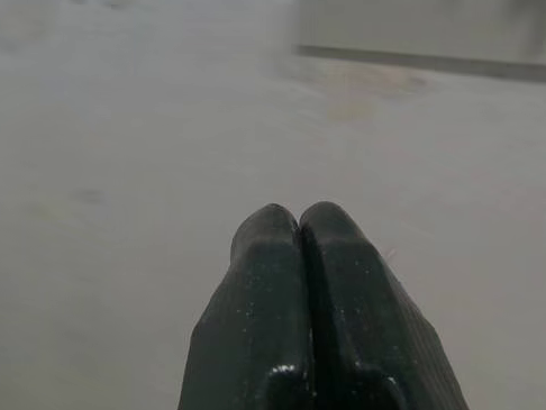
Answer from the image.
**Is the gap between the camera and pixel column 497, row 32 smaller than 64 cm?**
Yes.

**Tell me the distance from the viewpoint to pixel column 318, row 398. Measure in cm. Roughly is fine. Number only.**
6

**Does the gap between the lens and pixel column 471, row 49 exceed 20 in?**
No.

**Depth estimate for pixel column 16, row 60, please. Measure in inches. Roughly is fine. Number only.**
18

